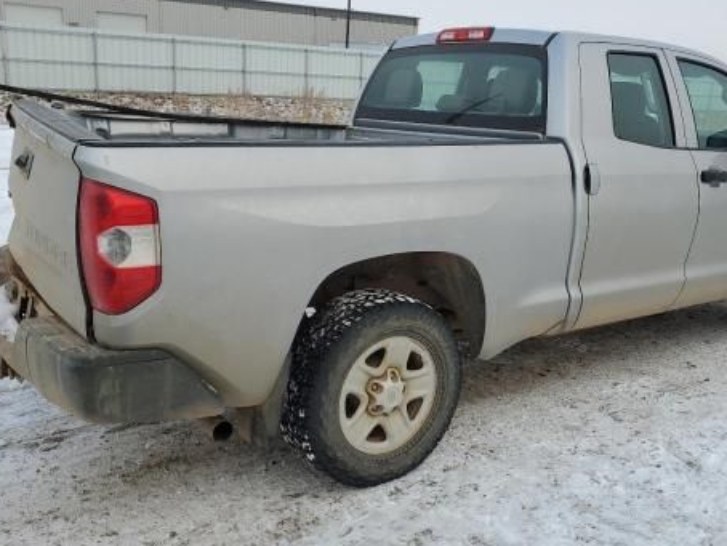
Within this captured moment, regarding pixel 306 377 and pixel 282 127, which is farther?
pixel 282 127

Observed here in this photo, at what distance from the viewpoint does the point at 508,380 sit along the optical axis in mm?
4511

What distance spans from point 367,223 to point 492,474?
1208 mm

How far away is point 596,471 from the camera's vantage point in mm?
3452

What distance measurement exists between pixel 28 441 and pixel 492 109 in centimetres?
263

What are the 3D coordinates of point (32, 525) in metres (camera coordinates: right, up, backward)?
(-1.18, -0.90, -3.03)

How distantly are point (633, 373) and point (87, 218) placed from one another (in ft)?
10.5

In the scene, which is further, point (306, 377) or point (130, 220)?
point (306, 377)

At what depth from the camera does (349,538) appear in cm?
296

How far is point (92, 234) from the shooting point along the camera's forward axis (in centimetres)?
259

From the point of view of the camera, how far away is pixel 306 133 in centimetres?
525

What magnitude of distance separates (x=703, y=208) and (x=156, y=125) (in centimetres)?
292

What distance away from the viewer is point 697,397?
4272 millimetres

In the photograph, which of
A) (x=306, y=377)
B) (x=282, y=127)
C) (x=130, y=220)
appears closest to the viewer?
(x=130, y=220)

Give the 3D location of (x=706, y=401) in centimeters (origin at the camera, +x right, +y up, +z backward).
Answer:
(180, -67, -423)

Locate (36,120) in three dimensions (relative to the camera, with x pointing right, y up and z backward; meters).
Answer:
(-1.19, 0.55, -3.12)

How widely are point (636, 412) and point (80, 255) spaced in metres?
2.77

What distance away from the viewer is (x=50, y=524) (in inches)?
120

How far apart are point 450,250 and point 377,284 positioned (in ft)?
1.46

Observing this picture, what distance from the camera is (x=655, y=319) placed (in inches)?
225

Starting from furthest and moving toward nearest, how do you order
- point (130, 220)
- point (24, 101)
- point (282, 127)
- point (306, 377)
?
point (282, 127)
point (24, 101)
point (306, 377)
point (130, 220)

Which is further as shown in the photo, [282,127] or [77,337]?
[282,127]

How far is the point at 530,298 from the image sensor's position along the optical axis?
366 cm
